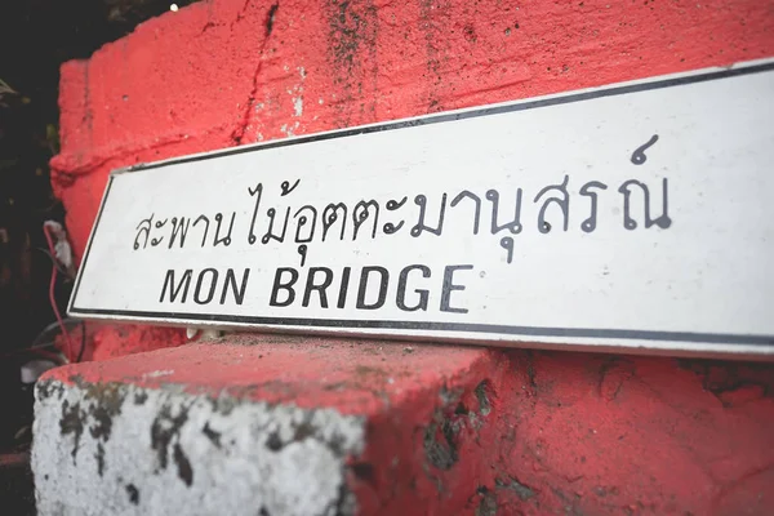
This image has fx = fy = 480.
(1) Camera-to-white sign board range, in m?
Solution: 0.507
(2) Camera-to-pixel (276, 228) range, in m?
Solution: 0.601
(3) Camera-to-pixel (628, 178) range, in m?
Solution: 0.467
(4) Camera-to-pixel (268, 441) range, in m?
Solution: 0.363
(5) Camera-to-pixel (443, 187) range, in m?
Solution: 0.534
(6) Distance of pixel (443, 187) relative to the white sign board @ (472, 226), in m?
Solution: 0.060
